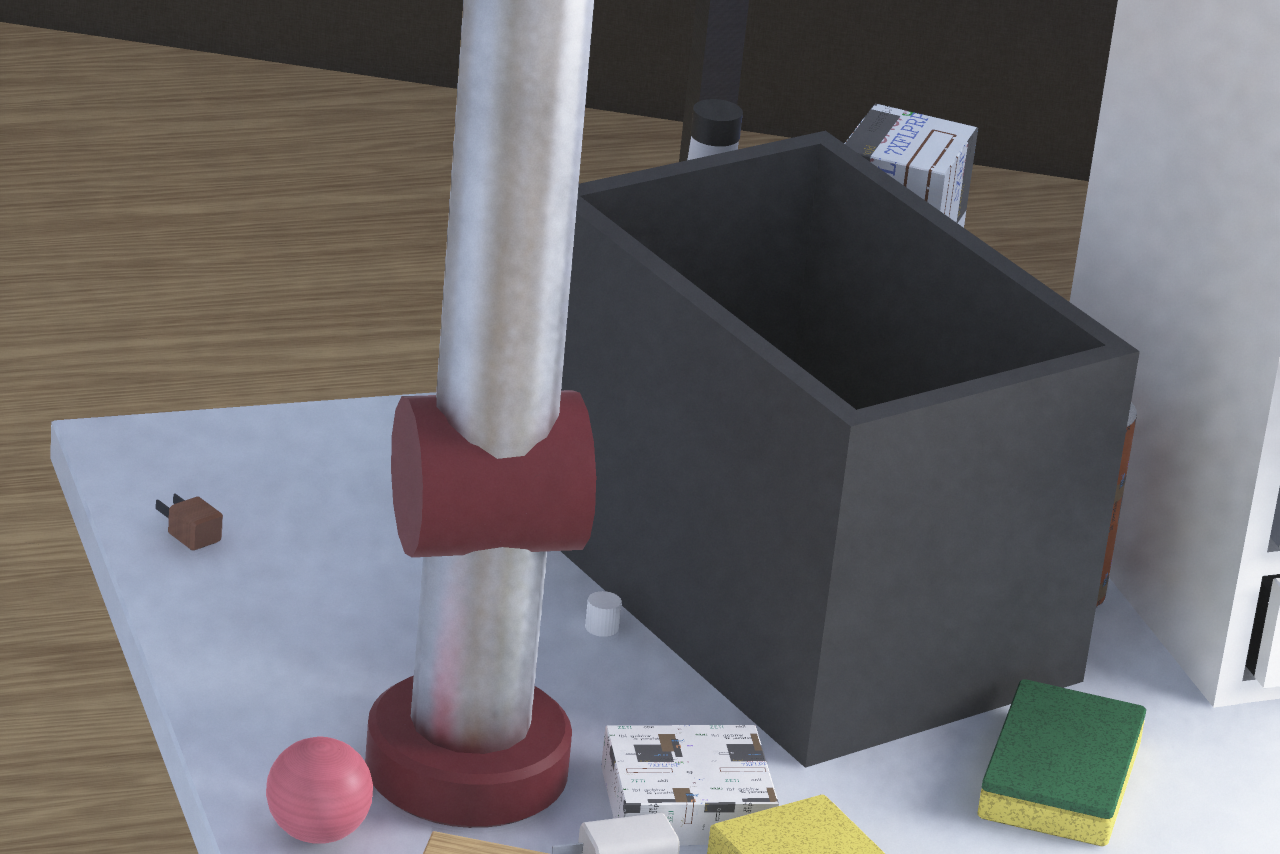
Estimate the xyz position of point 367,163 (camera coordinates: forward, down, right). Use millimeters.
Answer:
(5003, -306, -316)

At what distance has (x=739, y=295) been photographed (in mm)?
2610

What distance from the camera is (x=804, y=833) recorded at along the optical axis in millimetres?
2290

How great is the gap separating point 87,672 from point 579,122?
1964mm

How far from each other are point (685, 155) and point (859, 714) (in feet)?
6.912

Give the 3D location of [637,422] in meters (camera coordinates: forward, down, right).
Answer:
(2.472, -0.003, -0.001)

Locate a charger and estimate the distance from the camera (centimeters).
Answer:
(192, 521), 252.9 centimeters

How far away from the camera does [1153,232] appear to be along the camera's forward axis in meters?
2.510

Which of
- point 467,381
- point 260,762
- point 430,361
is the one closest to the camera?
point 467,381

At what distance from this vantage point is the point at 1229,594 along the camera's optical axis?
2461mm

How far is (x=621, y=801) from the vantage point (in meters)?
2.315

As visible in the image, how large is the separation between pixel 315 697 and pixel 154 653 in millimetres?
99

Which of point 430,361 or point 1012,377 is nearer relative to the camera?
point 1012,377

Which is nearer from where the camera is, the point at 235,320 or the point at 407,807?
the point at 407,807

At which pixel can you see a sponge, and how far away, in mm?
(1062, 762), 2384 mm

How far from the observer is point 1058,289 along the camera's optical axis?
4.887 meters

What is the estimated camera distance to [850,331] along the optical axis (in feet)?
8.543

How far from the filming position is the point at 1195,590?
2501mm

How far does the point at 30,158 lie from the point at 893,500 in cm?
275.0
